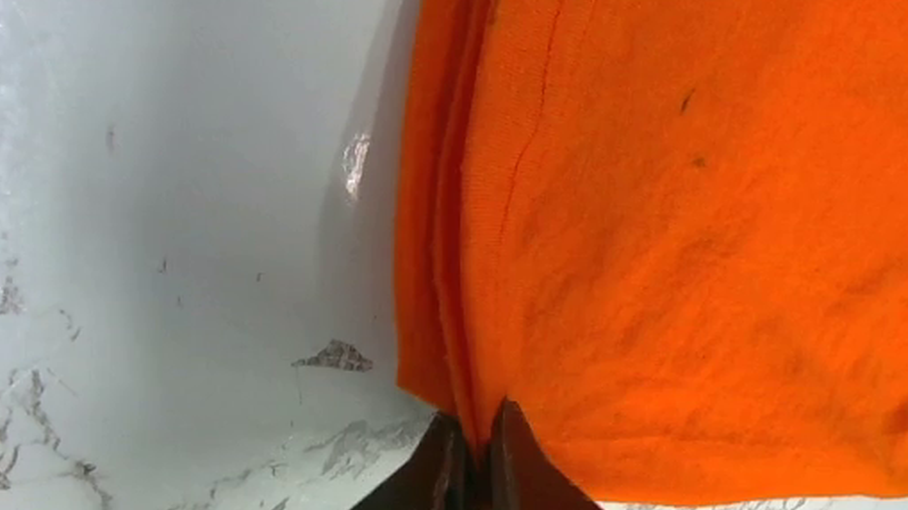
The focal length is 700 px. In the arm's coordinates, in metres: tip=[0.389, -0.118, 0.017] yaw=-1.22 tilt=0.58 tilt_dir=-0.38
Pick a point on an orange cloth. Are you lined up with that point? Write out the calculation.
Orange cloth: pixel (723, 197)
Where the gripper would land: (475, 417)
Error right in the image ~ 0.058 m
Error up in the image ~ 0.042 m
Image right, in the arm's axes = (cos(yaw), sin(yaw)) = (cos(-1.22), sin(-1.22)) = (0.344, -0.939)
Image up, in the arm's axes = (-sin(yaw), cos(yaw)) = (0.939, 0.344)
Move = error right * image right + error up * image up = 0.058 * (0.344, -0.939) + 0.042 * (0.939, 0.344) = (0.059, -0.040) m
Goal = tip + move = (0.389, -0.118) + (0.059, -0.040) = (0.448, -0.158) m
Length of the move = sqrt(0.059**2 + (-0.040)**2) = 0.071 m
Lined up (within 0.02 m)? 0.071 >= 0.02, so no
